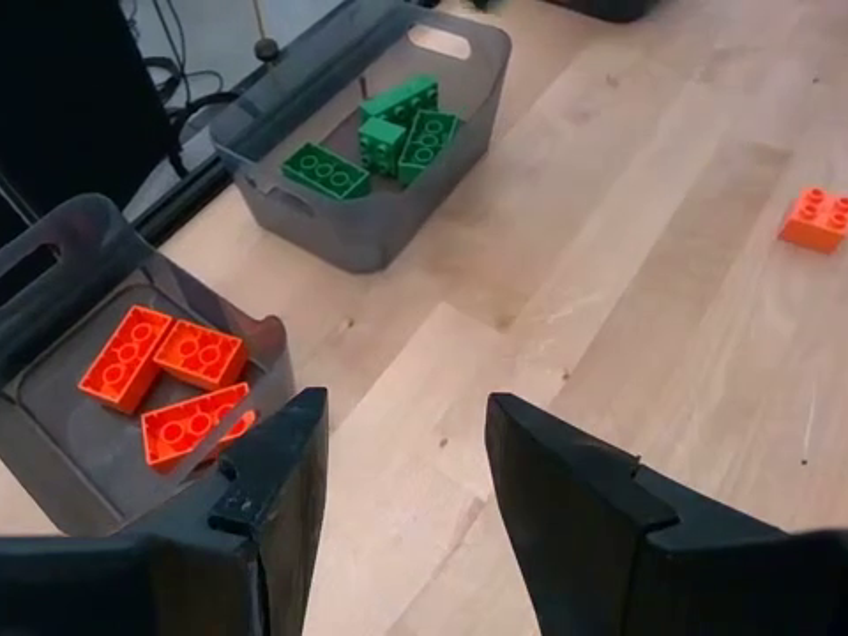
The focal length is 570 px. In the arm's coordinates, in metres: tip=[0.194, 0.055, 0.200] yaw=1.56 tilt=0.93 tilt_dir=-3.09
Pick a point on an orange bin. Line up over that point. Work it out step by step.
Orange bin: pixel (117, 354)
Spot straight below the gripper: (407, 592)
Offset right in the image ≈ -0.172 m
Offset up in the image ≈ 0.133 m
Image right, in the arm's axes = (cos(yaw), sin(yaw)) = (cos(1.56), sin(1.56)) = (0.011, 1.000)
Image up, in the arm's axes = (-sin(yaw), cos(yaw)) = (-1.000, 0.011)
Move = offset right × image right + offset up × image up = -0.172 × (0.011, 1.000) + 0.133 × (-1.000, 0.011) = (-0.135, -0.171) m
Goal = tip + move = (0.194, 0.055) + (-0.135, -0.171) = (0.059, -0.116) m
Length of the move = √((-0.135)² + (-0.171)²) = 0.218 m
Lined up already (within 0.02 m)? 0.218 ≥ 0.02, so no
